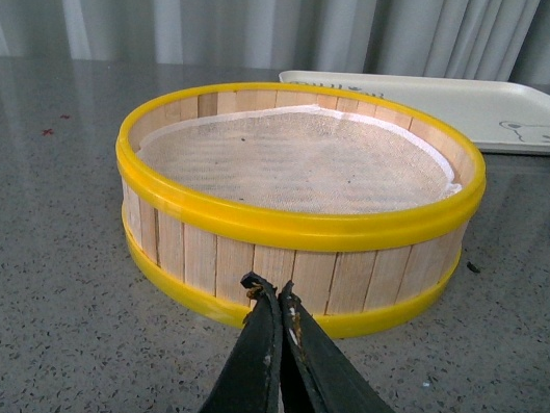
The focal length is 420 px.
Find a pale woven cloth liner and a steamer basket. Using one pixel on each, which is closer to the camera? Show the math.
Pale woven cloth liner: at (312, 159), depth ≈ 31.2 cm
Steamer basket: at (365, 272), depth ≈ 18.2 cm
Compare the depths: 18.2 < 31.2
Closer: steamer basket
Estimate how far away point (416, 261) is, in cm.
19.0
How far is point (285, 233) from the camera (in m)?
0.17
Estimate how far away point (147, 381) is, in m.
0.18
